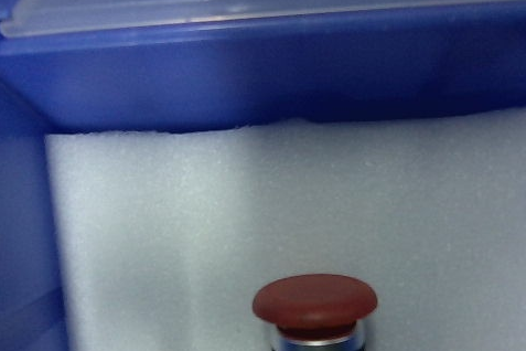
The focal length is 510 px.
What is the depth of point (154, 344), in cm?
18.0
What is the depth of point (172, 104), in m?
0.163
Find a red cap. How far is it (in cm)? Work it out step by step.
Pixel: (311, 306)
Edge pixels: (254, 310), (377, 302)
Size in pixels = √((377 − 254)² + (310 − 302)²) = 123 px
Actual size ≈ 3.7 cm
Distance = focal length × actual size ÷ size in pixels = 510 × 3.7 ÷ 123 = 15.3 cm
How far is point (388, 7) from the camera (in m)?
0.133
